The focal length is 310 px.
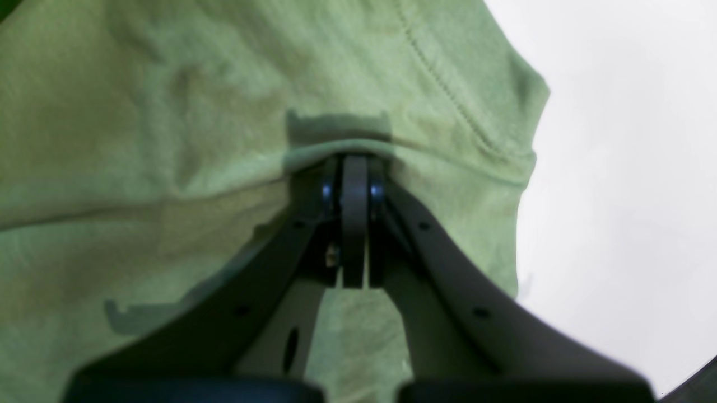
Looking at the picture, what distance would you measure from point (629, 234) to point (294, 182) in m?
0.159

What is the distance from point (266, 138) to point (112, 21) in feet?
0.181

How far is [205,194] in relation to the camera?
10.2 centimetres

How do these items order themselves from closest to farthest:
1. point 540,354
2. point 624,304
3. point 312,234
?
point 540,354 → point 312,234 → point 624,304

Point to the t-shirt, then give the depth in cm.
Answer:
(140, 168), 9.6 cm

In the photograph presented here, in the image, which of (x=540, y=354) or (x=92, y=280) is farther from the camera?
(x=92, y=280)

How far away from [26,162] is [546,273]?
20.0 cm

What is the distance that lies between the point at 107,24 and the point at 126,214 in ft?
0.189

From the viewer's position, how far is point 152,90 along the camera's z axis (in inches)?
3.63

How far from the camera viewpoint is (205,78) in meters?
0.095

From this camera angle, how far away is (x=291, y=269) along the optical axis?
68 mm

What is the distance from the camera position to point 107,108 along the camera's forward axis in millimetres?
91

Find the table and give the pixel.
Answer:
(617, 168)

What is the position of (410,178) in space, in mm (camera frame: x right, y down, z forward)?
(19, -9, 114)

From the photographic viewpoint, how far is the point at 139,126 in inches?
3.68

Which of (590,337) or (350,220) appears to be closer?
(350,220)

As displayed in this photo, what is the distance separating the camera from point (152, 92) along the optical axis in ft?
0.303

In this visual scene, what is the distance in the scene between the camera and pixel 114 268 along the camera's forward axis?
0.103 meters

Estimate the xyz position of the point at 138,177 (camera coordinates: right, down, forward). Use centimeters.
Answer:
(-7.0, -0.8, 9.6)
